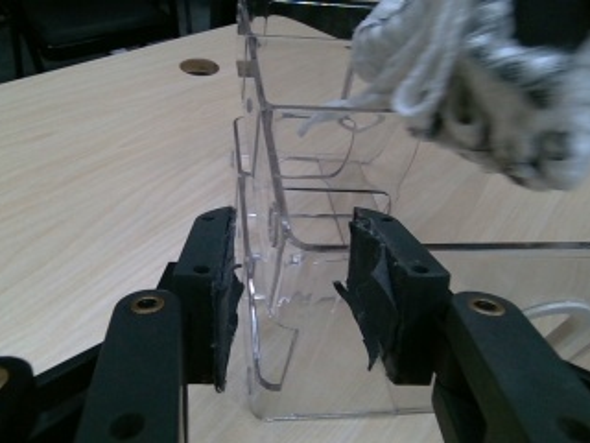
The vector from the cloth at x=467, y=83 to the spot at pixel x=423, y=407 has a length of seven inches.
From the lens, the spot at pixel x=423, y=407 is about nine inches away.
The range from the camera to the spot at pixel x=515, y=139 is five inches.
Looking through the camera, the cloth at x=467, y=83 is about five inches away.
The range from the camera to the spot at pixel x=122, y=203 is twelve inches.
